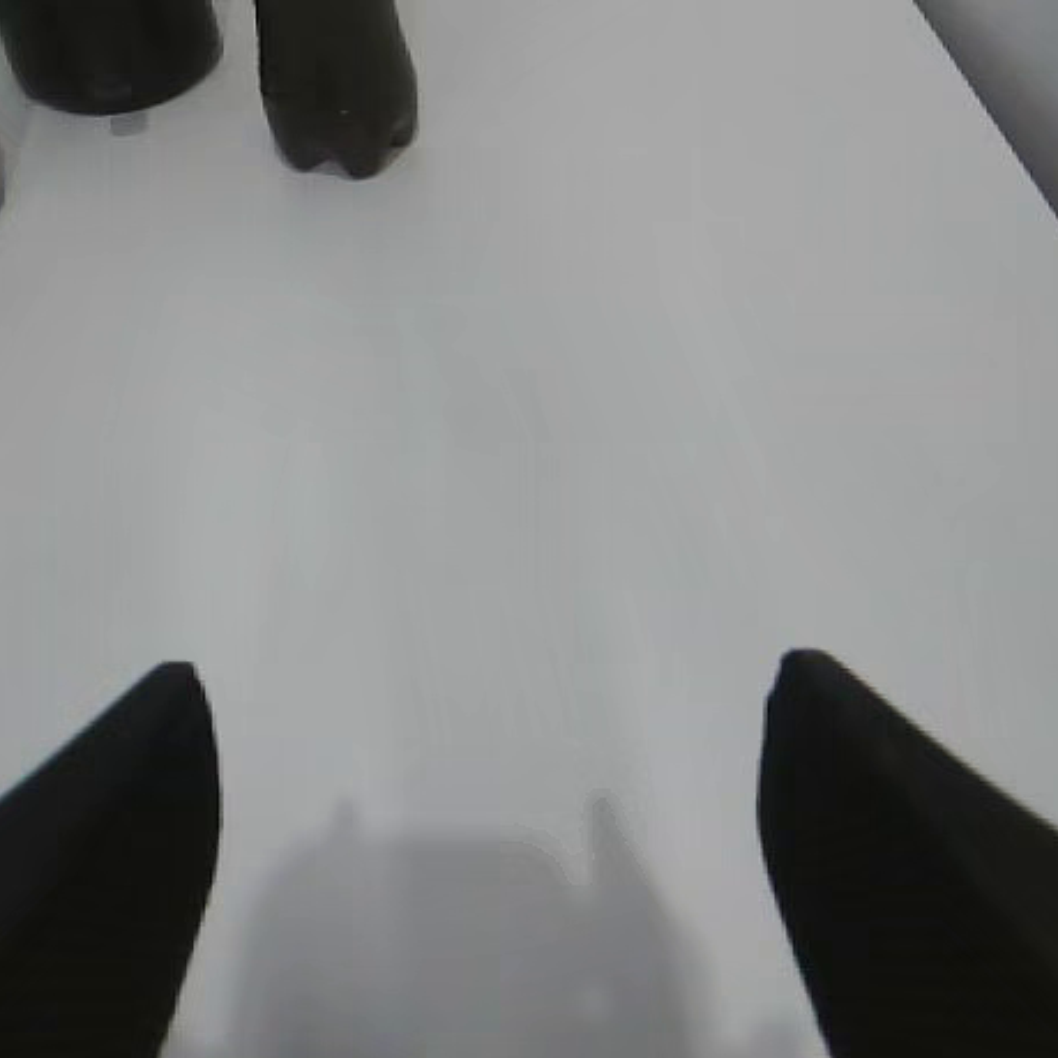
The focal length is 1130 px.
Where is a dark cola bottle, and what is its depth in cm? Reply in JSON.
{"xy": [339, 81], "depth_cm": 40.6}
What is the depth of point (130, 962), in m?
0.096
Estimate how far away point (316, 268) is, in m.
0.406
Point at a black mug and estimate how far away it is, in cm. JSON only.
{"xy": [81, 56], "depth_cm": 44.1}
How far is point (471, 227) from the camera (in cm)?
41.8
